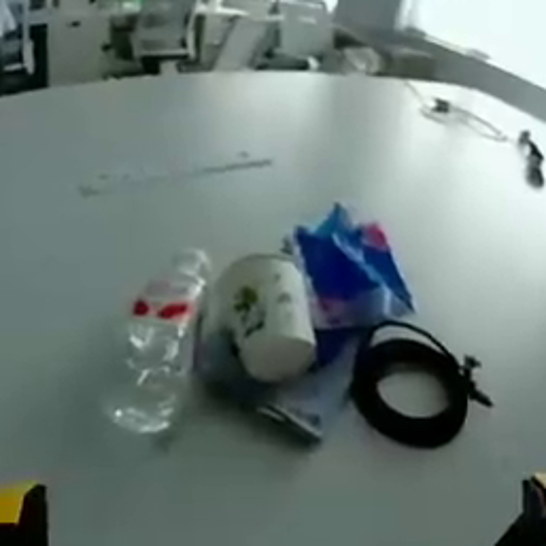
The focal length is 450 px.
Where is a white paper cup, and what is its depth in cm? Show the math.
Pixel: (262, 289)
Edge pixels: (255, 255), (277, 380)
Apparent size = sqrt((277 - 255)^2 + (380 - 255)^2) = 127 px
Physical size ≈ 9.8 cm
Depth = focal length * physical size / apparent size = 450 * 9.8 / 127 = 34.7 cm
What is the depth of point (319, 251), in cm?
43.5
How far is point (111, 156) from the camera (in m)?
0.65
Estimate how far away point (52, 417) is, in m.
0.29
